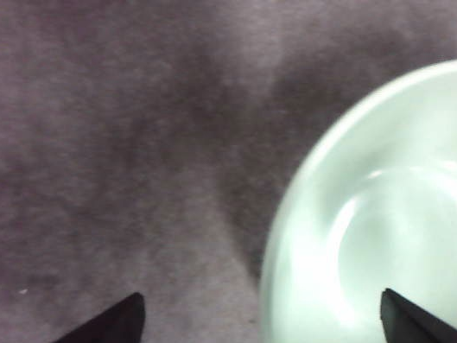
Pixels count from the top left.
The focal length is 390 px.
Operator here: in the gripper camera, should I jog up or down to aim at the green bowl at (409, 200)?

Up from the camera's view.

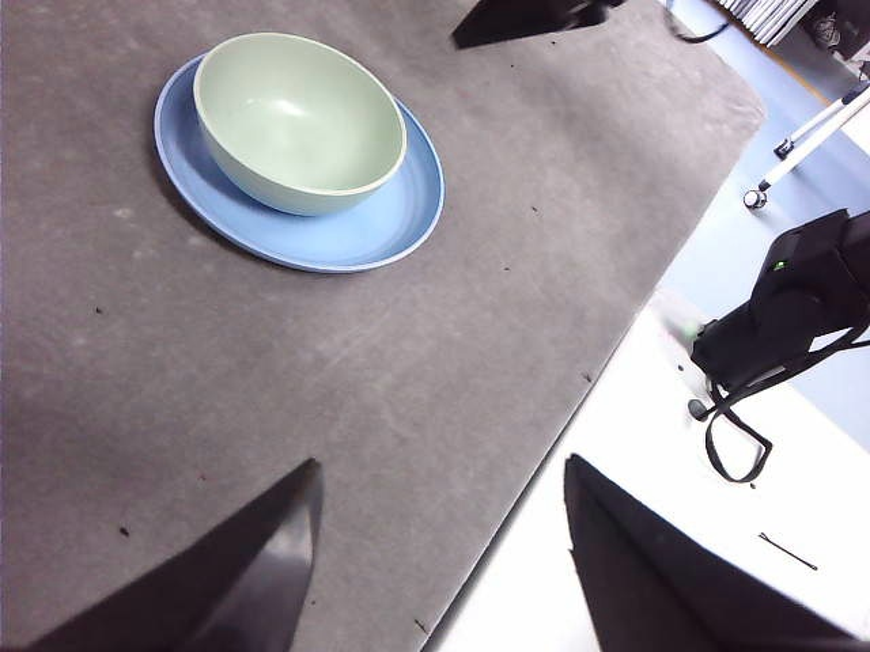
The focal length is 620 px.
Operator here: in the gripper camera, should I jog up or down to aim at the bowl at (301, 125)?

Up from the camera's view.

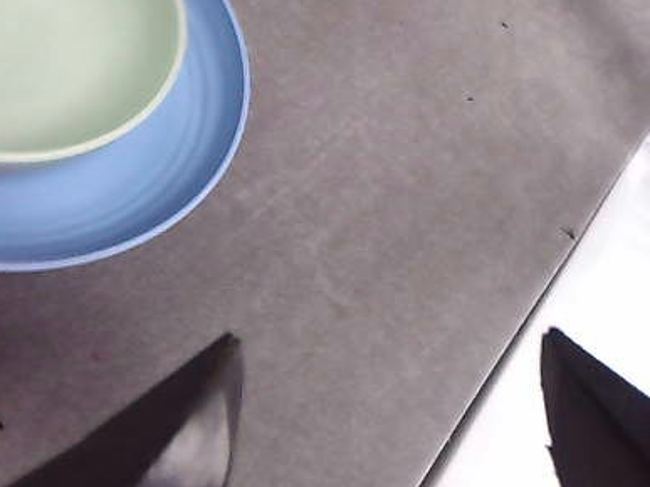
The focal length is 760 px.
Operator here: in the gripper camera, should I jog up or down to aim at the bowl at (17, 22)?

Up from the camera's view.

